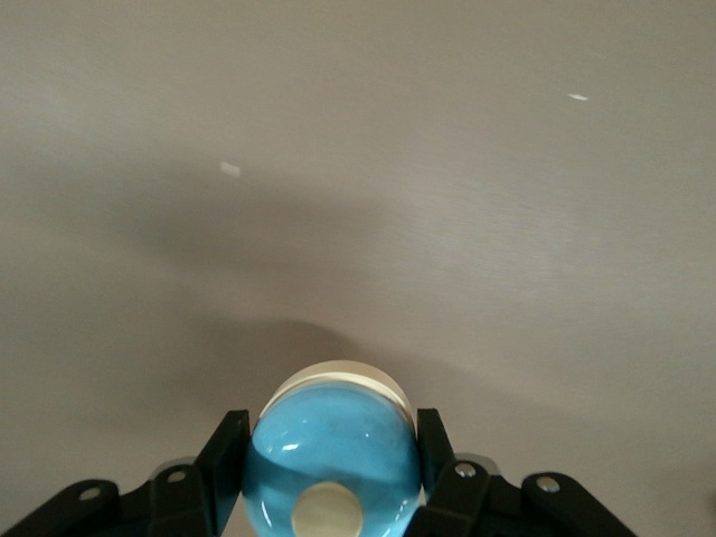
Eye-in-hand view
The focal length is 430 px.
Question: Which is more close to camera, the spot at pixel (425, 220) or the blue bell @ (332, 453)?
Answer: the blue bell @ (332, 453)

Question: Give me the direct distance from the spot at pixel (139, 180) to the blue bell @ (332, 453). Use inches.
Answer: 6.2 inches

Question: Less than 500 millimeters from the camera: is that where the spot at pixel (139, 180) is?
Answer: yes

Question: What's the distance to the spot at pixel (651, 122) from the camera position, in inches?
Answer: 7.9 inches

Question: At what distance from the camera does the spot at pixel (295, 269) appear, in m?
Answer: 0.208 meters

